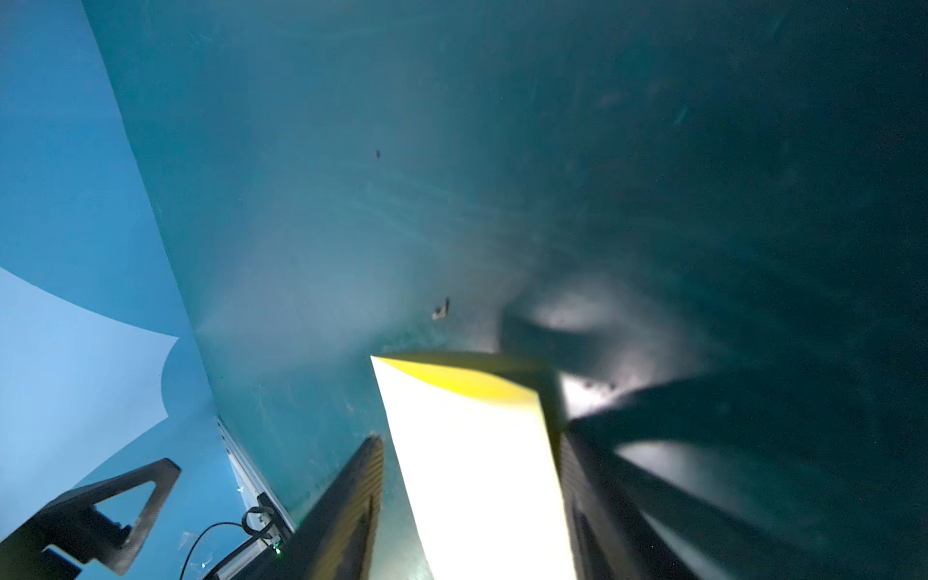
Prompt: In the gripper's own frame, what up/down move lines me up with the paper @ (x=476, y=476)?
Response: down 0.029 m

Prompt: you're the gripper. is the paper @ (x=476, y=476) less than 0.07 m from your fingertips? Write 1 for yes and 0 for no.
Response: 1

